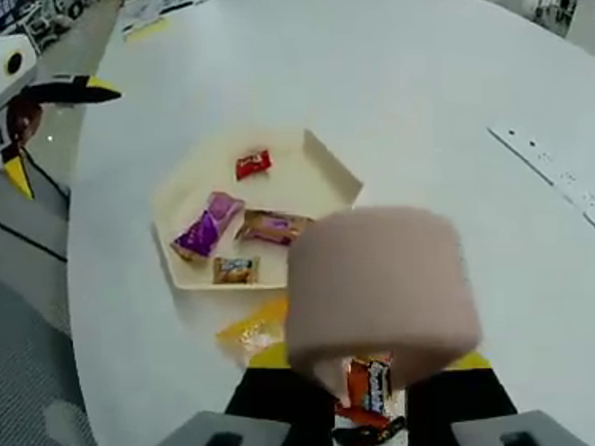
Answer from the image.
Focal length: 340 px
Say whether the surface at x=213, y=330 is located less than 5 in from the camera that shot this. no
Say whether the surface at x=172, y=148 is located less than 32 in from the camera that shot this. yes
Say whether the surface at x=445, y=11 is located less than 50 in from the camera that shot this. yes
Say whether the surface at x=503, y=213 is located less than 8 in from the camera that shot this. no
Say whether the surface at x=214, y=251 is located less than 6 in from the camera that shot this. no
